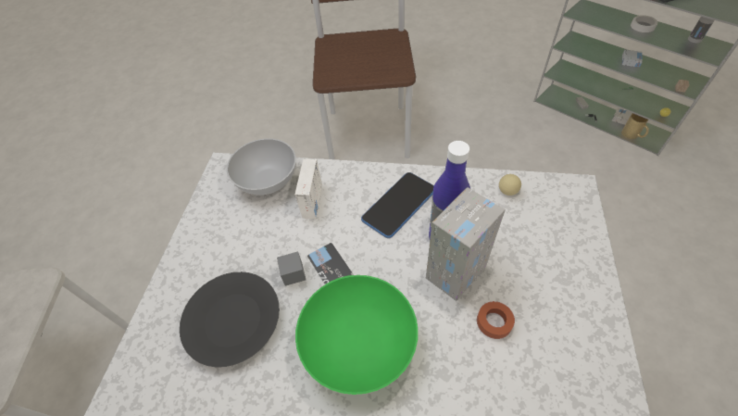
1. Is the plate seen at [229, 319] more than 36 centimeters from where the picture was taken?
yes
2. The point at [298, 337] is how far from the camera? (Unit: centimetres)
64.3
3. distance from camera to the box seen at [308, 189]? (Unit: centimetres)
78.6
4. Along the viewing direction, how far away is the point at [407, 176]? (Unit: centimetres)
88.3
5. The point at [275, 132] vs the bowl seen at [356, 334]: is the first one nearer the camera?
no
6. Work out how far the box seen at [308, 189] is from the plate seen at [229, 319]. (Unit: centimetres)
27.0
